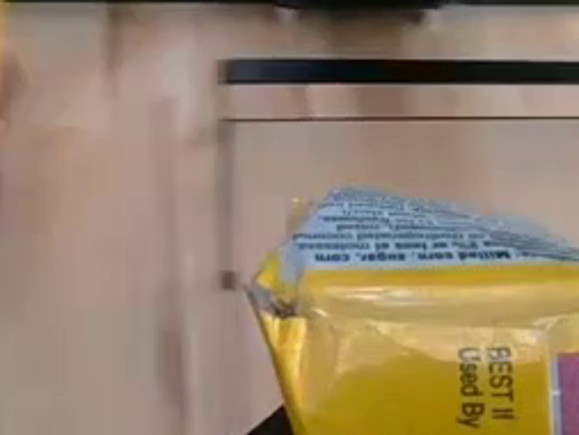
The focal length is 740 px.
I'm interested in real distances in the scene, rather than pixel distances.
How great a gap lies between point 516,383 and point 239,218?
39.7 cm

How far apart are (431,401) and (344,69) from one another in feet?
1.013

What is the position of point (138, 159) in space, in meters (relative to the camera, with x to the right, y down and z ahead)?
(-0.092, -0.035, 0.478)

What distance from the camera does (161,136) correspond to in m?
0.487

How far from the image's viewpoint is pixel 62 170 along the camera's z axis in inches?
18.48

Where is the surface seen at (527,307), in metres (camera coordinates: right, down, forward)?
(0.023, 0.009, 0.068)

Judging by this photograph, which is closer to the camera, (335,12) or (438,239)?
(438,239)

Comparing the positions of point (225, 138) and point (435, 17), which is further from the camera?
point (435, 17)

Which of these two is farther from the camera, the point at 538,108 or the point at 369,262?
the point at 538,108

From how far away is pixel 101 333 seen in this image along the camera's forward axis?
41.8 cm

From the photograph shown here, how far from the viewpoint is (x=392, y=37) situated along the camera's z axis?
0.547 m

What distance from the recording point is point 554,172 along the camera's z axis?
0.494m

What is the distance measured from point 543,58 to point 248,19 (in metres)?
0.218

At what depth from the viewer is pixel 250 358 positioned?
16.31 inches

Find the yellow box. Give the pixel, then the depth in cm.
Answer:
(449, 417), 6.8 cm

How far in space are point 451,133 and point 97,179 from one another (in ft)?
0.766

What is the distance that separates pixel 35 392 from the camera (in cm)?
39.8

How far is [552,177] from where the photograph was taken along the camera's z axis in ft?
1.618
